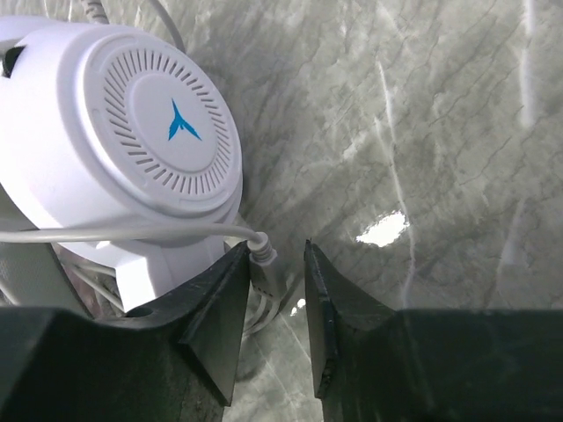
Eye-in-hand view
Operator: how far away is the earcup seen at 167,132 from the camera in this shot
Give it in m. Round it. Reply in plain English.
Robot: From where the picture was taken, the earcup seen at 167,132 is about 0.12m away.
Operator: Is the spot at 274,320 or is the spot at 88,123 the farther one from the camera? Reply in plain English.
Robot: Comparing the spot at 88,123 and the spot at 274,320, the more distant object is the spot at 274,320.
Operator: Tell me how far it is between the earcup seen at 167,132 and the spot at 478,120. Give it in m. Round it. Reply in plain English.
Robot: The actual distance between the earcup seen at 167,132 and the spot at 478,120 is close to 0.11m.
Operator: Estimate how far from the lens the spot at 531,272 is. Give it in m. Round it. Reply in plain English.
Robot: Looking through the camera, the spot at 531,272 is about 0.11m away.
